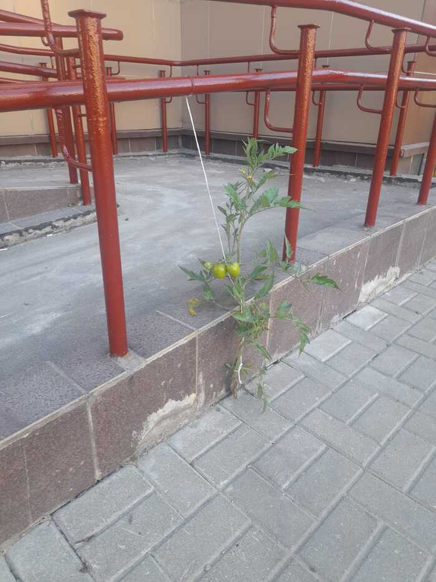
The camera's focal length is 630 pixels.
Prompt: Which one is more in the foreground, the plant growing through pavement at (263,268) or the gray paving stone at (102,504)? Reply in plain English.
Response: Looks like the gray paving stone.

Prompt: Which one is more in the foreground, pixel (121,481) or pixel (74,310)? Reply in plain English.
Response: Looks like pixel (121,481).

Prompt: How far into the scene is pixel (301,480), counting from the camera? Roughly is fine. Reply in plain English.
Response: Approximately 1.4 m.

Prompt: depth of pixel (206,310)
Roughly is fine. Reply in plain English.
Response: The camera is 1.6 m from pixel (206,310).

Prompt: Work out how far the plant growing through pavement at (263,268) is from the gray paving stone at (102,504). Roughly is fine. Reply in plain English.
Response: That's roughly 0.7 m.

